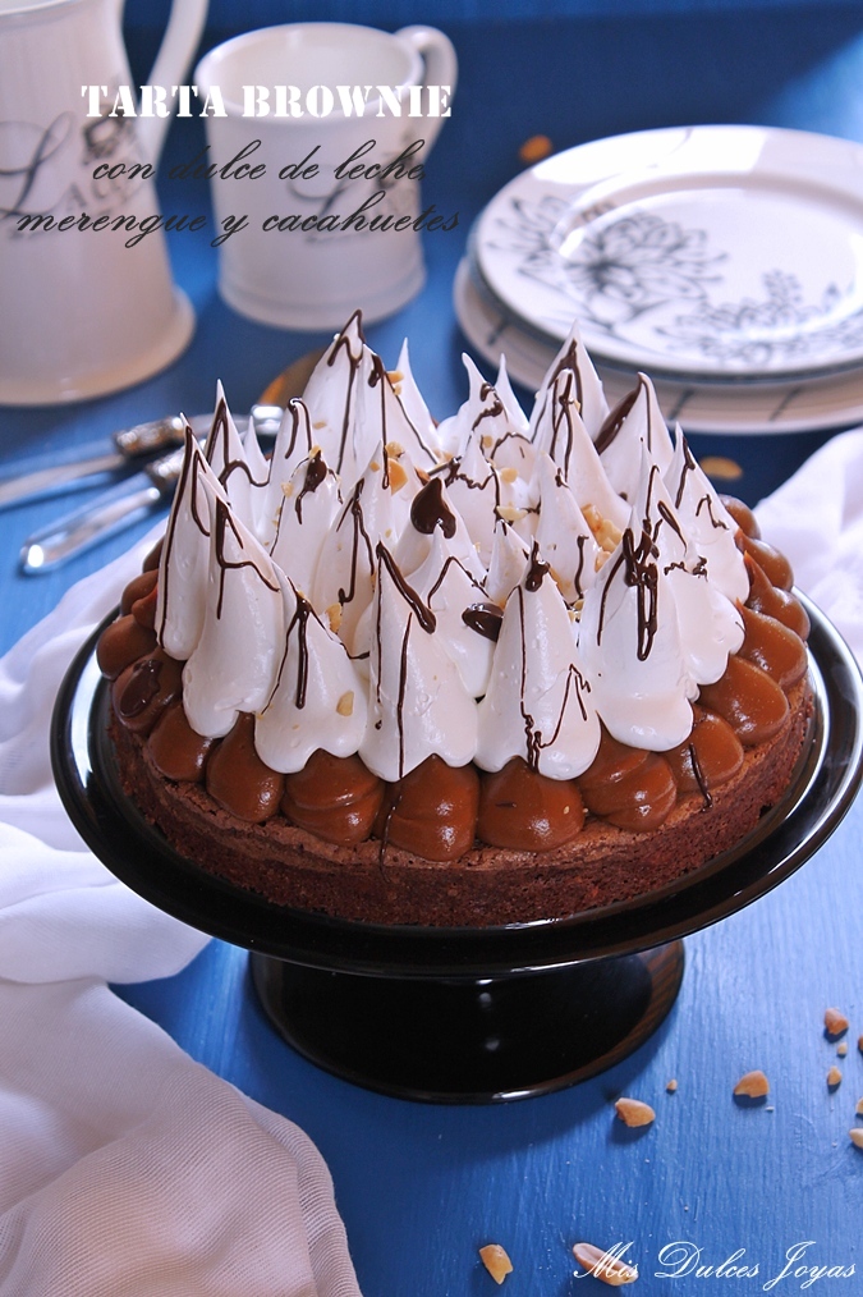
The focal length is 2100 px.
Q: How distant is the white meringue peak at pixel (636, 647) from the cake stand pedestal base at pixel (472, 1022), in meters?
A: 0.147
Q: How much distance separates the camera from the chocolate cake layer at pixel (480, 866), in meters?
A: 0.570
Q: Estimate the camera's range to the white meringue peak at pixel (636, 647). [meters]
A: 0.573
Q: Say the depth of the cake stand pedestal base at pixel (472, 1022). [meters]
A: 0.651
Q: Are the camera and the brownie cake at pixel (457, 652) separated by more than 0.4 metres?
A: Yes.
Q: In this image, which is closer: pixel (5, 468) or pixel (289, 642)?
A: pixel (289, 642)
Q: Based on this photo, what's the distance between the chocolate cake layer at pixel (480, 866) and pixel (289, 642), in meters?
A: 0.080
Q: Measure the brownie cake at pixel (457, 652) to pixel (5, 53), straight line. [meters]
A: 0.367
